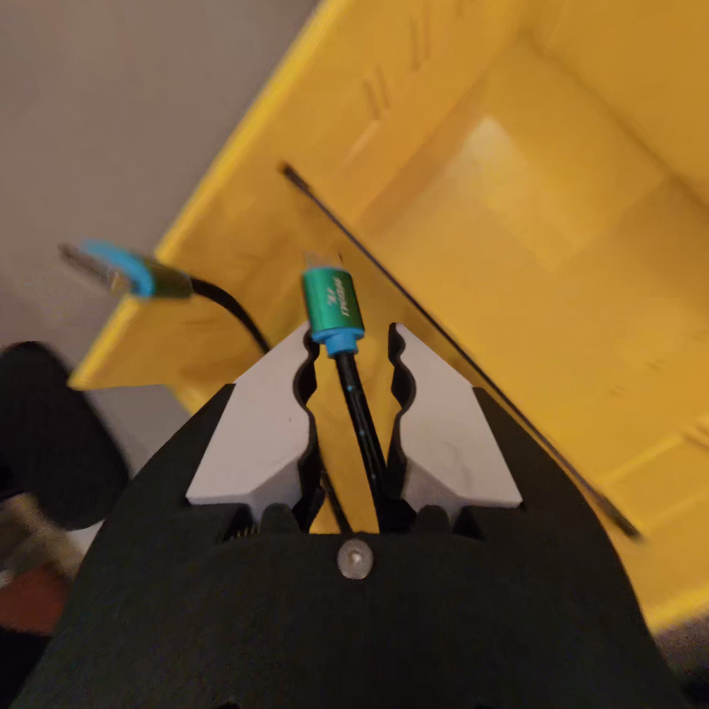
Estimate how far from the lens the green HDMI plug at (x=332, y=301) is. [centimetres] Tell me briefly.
It's about 11 centimetres away.
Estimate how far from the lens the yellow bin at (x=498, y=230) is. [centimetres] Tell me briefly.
It's about 17 centimetres away.
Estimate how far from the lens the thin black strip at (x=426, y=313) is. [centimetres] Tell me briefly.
It's about 14 centimetres away.
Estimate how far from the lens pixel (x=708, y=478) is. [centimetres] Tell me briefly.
It's about 11 centimetres away.
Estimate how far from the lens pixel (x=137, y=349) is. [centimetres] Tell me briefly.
It's about 14 centimetres away.
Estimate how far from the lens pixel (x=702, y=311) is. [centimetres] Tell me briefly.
It's about 16 centimetres away.
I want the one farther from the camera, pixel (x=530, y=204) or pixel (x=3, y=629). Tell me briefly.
That would be pixel (x=3, y=629).
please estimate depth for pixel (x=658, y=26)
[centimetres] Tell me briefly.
Estimated at 11 centimetres.
